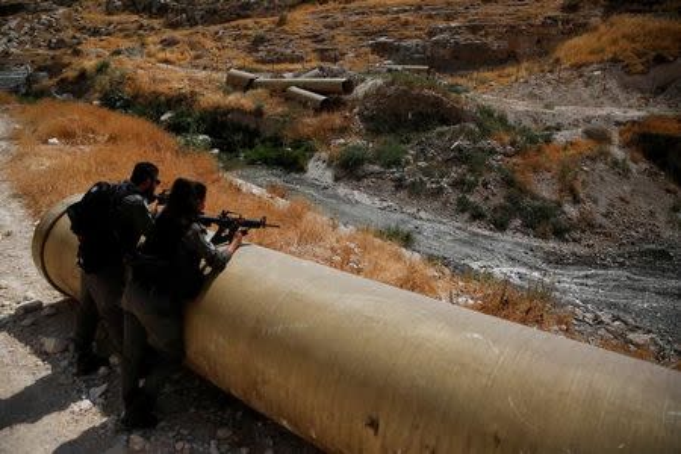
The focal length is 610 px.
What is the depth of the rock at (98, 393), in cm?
506.6
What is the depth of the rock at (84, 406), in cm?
489.6
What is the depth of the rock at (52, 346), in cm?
569.9
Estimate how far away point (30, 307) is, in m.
6.299
